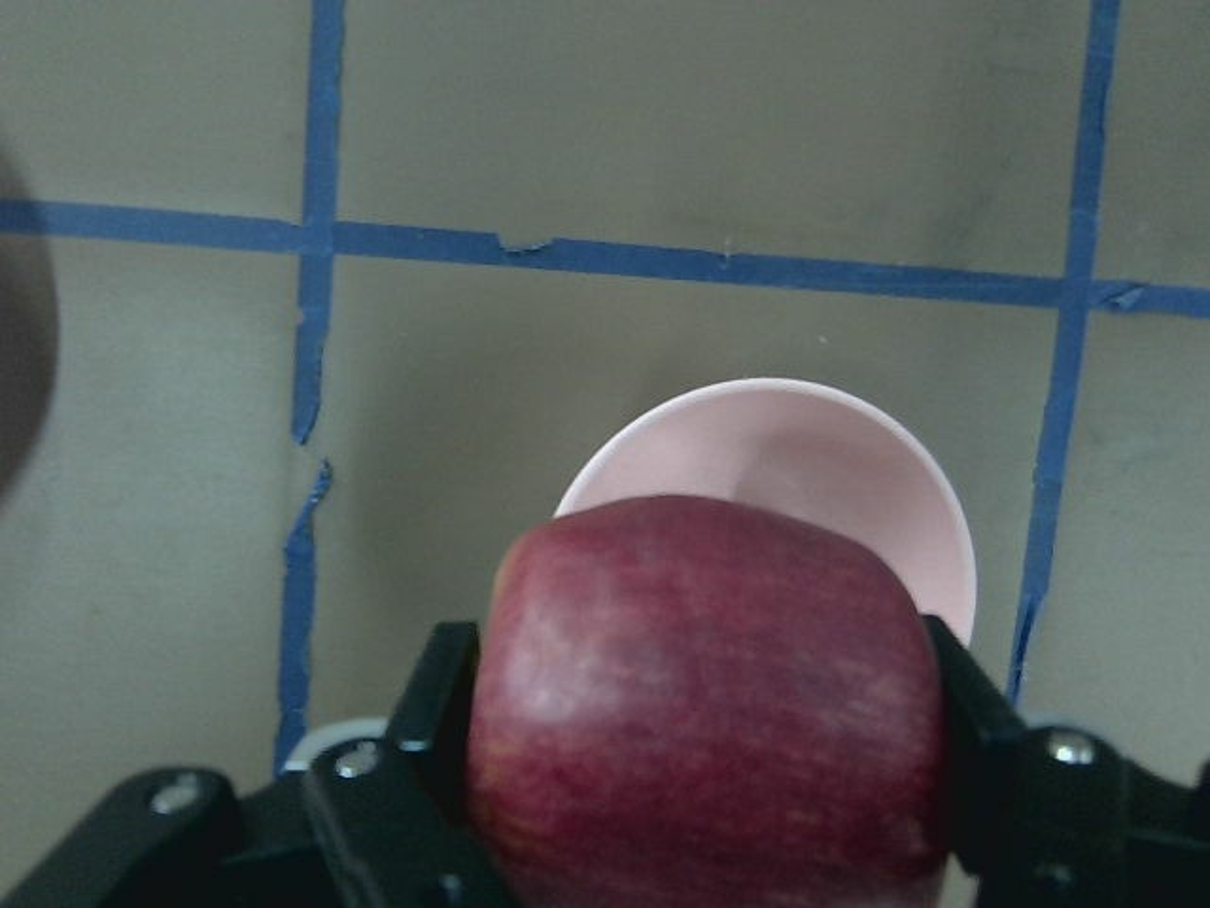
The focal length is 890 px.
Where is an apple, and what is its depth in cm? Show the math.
Position in the image: (708, 710)
Endpoints: (475, 701), (940, 701)
Apparent size = 940 - 475 = 465 px
True size ≈ 6.3 cm
Depth = focal length × true size / apparent size = 890 × 6.3 / 465 = 12.1 cm
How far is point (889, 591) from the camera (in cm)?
13.2
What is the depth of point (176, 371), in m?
0.267
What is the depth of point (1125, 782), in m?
0.099
